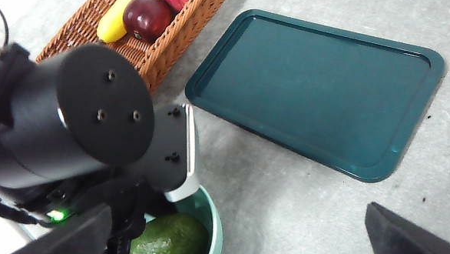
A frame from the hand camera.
Operator: Along the direction of approach, how far does the dark green avocado located at (169, 245) lie ahead of the tips?
Robot: 13.7 cm.
Operator: How far should you strafe to line up with the dark green avocado located at (169, 245)?
Robot: 5.9 cm to the left.
Operator: In gripper coordinates, how is the pale teal bowl located at (216, 233) offset from the fingertips?
Robot: 1.8 cm to the left, 10.7 cm down and 12.7 cm forward.
Operator: Left or right of the claw is the wicker basket located at (178, 31)?
Robot: Left.
Operator: how far to the dark teal tray located at (317, 92) from the fingertips
Robot: 28.8 cm.
Operator: If I want the jaws centered on the wicker basket located at (178, 31) vertically in the wrist view, how far up or down do I go?
Robot: 2.8 cm up.
